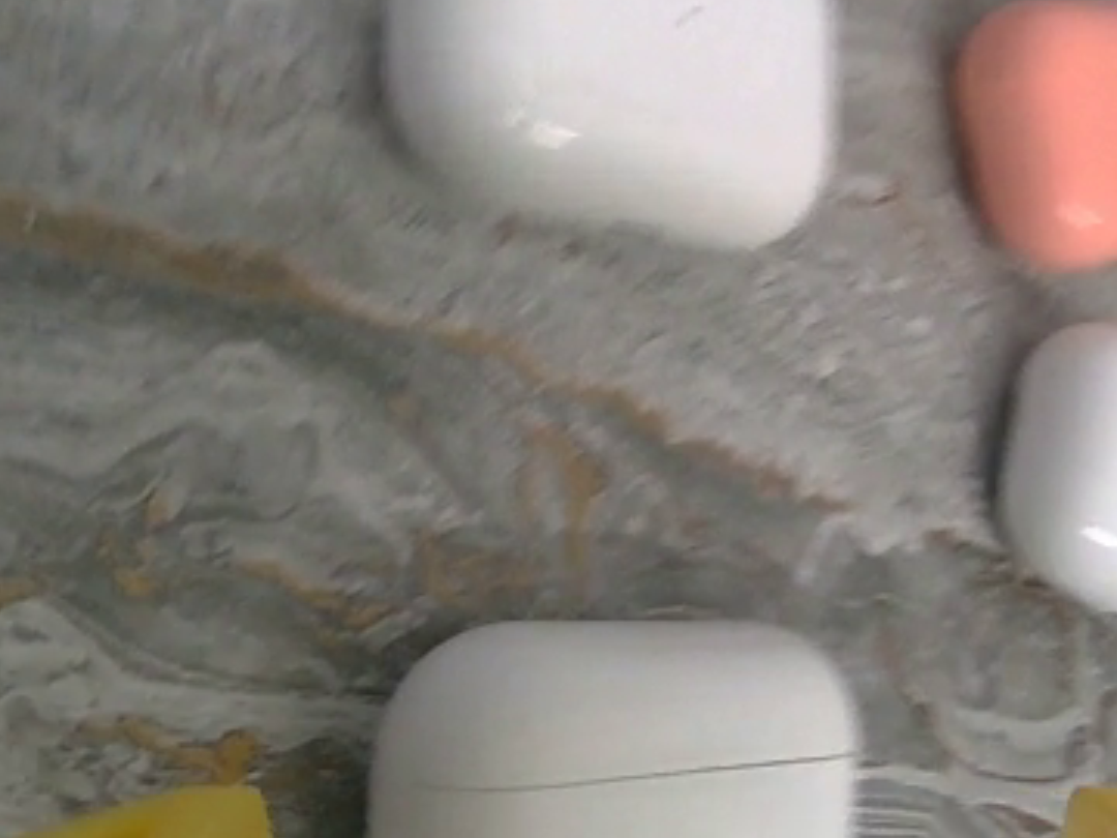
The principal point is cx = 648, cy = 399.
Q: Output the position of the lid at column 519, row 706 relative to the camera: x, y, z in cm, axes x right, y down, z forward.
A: (-1.2, 2.9, 11.6)
